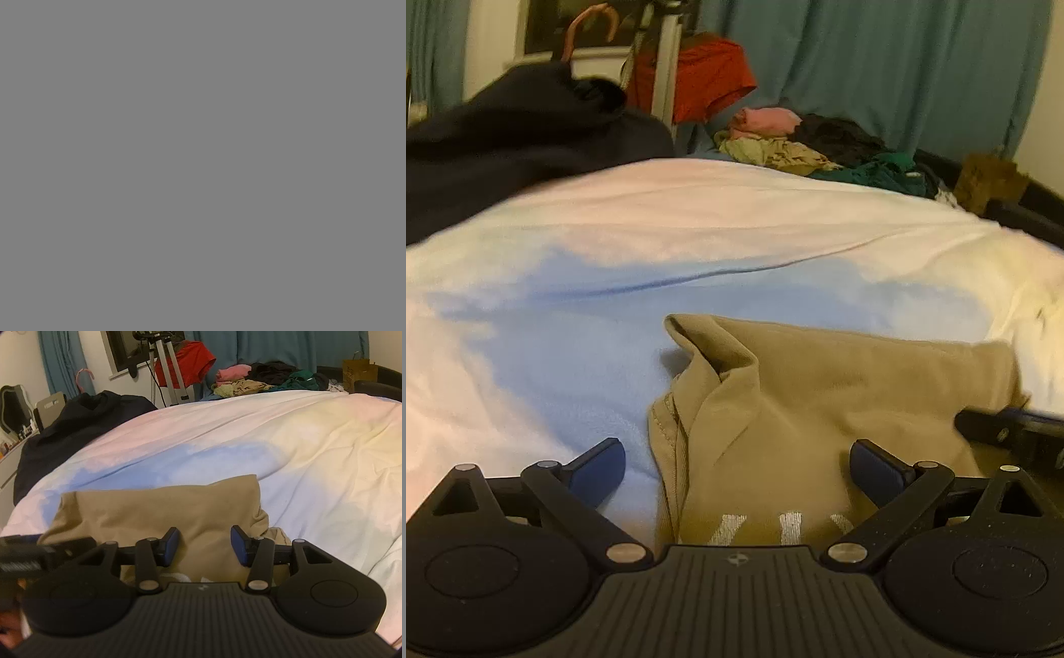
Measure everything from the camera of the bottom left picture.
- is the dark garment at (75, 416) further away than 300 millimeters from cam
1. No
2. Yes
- 2. Yes
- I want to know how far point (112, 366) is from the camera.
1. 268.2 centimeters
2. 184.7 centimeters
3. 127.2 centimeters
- 3. 127.2 centimeters
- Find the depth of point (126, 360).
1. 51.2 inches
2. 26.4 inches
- 1. 51.2 inches
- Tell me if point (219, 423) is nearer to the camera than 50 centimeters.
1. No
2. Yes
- 2. Yes
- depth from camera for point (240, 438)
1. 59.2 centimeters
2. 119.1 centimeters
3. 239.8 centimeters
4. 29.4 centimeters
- 4. 29.4 centimeters
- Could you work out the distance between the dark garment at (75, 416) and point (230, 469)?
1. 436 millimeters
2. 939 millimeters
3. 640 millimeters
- 1. 436 millimeters
